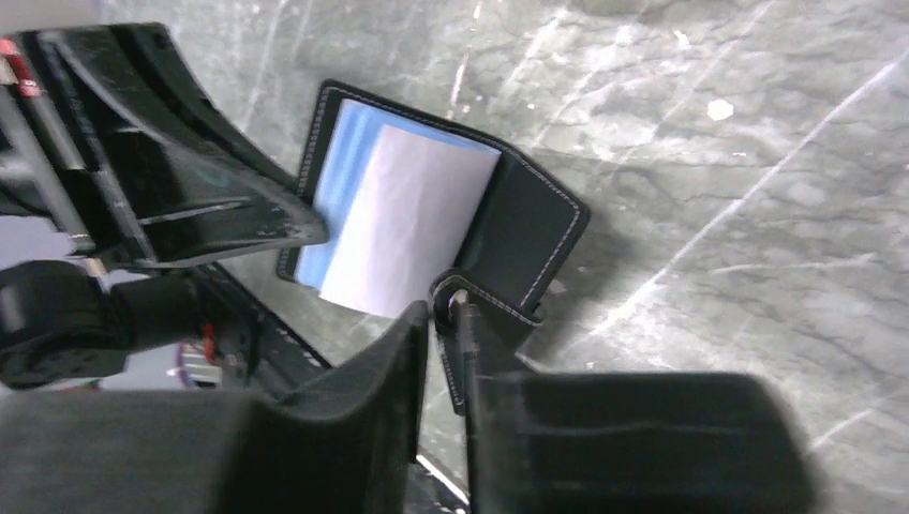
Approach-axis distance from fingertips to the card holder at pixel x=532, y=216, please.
6.2 cm
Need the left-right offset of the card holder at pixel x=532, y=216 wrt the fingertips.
right by 3.6 cm
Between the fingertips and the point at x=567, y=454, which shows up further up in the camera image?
the fingertips
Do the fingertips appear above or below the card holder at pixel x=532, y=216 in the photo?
below
